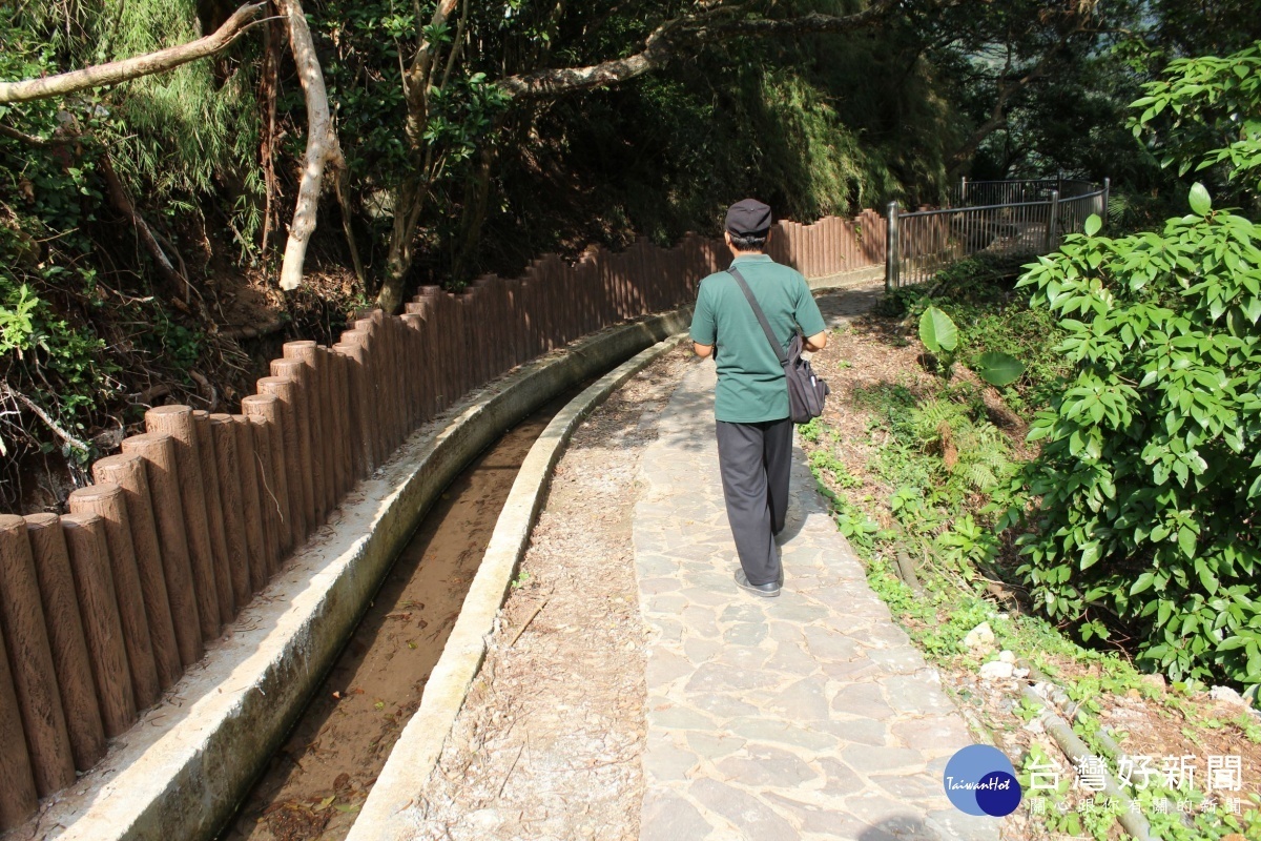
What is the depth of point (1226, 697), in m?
4.34
